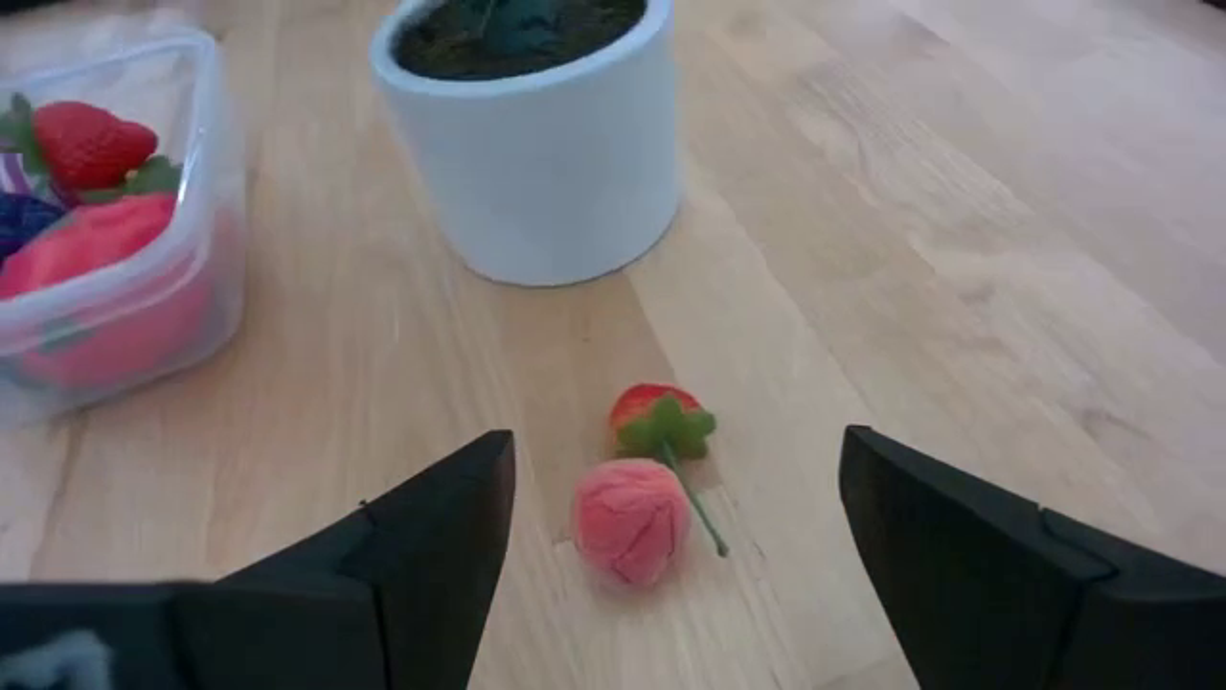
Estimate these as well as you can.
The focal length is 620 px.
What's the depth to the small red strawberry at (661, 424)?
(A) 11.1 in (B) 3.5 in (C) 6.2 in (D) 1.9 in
C
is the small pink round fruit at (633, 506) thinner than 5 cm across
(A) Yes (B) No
A
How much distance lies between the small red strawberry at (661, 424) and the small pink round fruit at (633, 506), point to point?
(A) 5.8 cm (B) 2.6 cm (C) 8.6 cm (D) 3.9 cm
B
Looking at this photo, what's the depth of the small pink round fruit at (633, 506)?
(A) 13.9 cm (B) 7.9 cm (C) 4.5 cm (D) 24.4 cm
A
